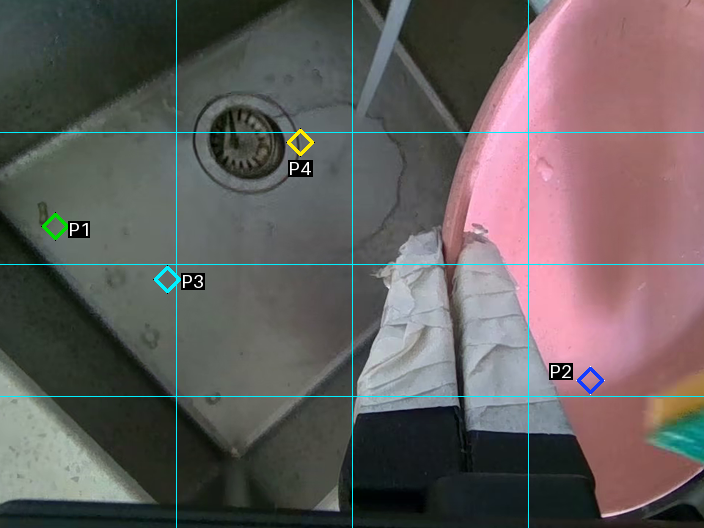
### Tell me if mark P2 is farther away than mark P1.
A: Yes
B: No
B: No

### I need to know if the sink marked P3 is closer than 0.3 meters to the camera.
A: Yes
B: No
B: No

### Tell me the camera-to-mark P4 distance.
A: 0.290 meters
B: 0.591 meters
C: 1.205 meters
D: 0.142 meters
B: 0.591 meters

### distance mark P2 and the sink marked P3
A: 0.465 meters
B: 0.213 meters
A: 0.465 meters

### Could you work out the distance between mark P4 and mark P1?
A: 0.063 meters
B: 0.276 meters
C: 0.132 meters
B: 0.276 meters

